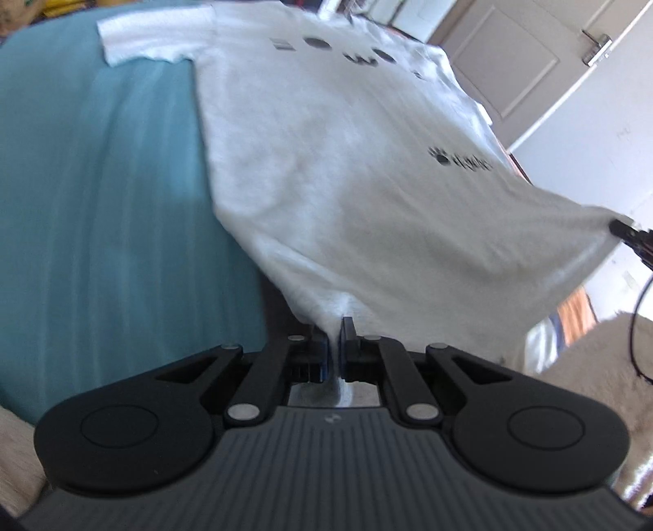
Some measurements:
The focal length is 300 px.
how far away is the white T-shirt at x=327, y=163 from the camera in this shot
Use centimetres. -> approximately 25.2cm
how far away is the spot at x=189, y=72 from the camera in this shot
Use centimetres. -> approximately 25.5cm
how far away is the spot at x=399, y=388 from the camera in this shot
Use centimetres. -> approximately 7.0cm
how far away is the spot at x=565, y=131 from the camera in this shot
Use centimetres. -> approximately 106.2cm
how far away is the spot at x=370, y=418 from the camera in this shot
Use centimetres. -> approximately 6.1cm
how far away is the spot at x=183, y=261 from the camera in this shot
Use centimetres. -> approximately 17.4cm
